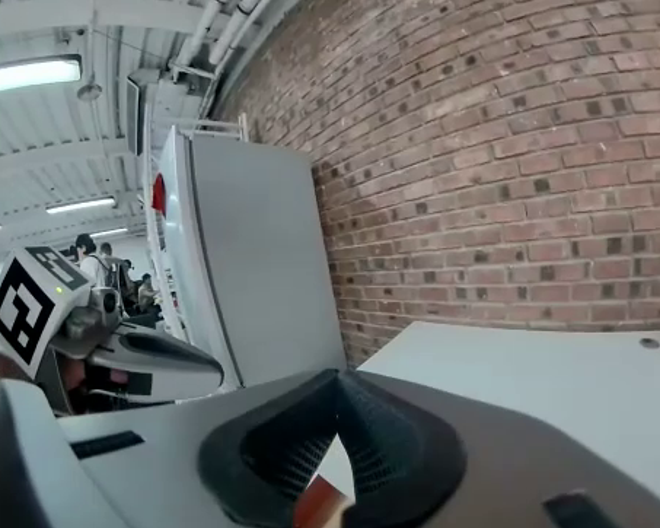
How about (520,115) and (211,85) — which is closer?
(520,115)

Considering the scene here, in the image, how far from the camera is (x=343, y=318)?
1.067 m

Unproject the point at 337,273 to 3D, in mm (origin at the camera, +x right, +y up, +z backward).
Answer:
(34, -45, -1037)

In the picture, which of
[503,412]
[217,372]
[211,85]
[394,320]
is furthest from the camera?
[211,85]

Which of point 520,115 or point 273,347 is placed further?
point 273,347

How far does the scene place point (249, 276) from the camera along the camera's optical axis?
2.319 feet

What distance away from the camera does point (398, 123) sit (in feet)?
2.220

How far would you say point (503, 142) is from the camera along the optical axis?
1.537 ft

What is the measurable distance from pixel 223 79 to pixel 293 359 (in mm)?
2251

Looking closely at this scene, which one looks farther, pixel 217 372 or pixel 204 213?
pixel 204 213

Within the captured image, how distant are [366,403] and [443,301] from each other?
0.726 metres

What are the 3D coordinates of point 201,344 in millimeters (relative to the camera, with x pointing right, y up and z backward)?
(-463, -289, -709)

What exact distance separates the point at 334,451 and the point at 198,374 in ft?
1.023

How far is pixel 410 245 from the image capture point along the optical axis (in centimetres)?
74.7

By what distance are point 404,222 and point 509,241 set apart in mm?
344

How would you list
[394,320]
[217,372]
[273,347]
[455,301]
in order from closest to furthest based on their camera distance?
[217,372] → [455,301] → [273,347] → [394,320]

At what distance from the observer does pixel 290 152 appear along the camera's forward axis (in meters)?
0.861

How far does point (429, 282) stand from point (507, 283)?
0.254 m

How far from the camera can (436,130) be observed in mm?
594

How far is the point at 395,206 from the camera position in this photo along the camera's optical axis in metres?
0.756

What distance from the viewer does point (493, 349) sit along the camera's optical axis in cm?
48.3

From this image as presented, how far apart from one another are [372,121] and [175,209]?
0.749m

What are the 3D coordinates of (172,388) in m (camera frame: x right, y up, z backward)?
(-0.118, -0.092, -0.132)
